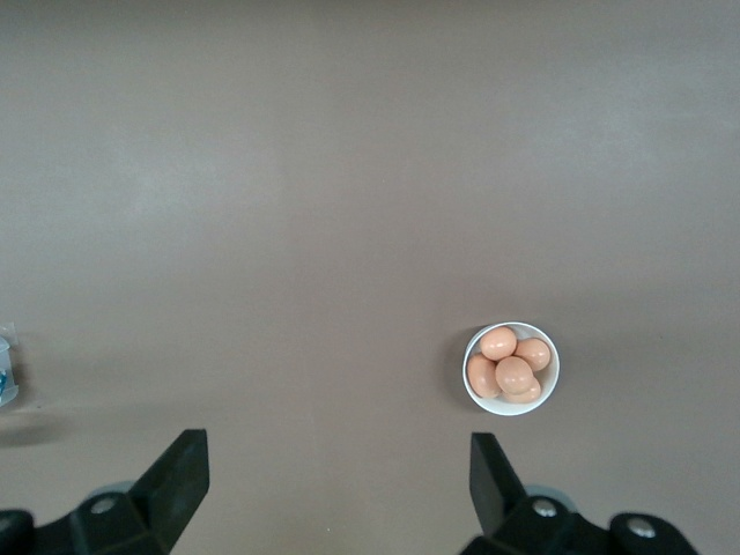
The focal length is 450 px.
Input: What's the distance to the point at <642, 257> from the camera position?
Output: Around 22.5 in.
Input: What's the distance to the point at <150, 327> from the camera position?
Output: Around 22.9 in.
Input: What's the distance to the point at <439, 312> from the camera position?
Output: Around 22.8 in.
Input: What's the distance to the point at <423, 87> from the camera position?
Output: Around 21.3 in.
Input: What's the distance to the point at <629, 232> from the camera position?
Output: Around 22.3 in.
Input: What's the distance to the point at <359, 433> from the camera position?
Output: Around 23.7 in.
